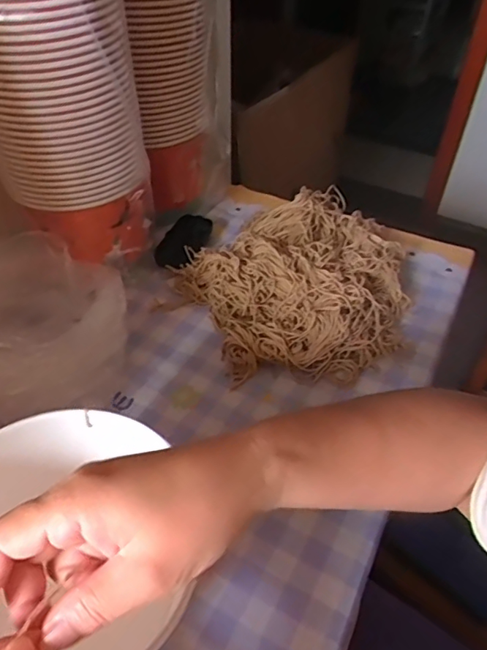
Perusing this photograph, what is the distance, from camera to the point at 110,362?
21.29 inches

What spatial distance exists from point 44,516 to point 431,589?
0.63m

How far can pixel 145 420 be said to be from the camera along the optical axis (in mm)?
508

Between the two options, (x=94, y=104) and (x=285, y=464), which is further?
(x=94, y=104)

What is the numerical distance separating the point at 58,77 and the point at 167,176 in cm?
27.0

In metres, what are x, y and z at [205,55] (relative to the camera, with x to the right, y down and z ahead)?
(-0.050, -0.350, 0.647)

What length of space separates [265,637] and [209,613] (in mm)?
45

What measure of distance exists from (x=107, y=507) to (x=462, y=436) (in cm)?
21.4

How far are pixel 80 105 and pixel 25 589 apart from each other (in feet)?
1.38

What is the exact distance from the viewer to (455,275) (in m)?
0.70

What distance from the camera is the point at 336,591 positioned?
396 mm

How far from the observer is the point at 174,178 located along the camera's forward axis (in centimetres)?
72.7

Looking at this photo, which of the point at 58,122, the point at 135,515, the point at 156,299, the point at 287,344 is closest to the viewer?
the point at 135,515

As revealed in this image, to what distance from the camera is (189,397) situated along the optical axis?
0.54 metres

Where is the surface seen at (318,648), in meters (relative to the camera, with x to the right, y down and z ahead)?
(0.055, 0.238, 0.366)

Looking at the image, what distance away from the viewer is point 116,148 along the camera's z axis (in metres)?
0.53

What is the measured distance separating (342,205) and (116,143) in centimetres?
35.1

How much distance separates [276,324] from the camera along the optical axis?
55.1 centimetres

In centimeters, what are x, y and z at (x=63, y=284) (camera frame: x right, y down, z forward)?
(-21.0, -4.7, 57.9)

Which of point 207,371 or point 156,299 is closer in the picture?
point 207,371

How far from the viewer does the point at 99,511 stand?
210 millimetres

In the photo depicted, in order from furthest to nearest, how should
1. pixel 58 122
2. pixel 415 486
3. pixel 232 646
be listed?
pixel 58 122, pixel 232 646, pixel 415 486

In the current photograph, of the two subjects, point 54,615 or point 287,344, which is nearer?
point 54,615
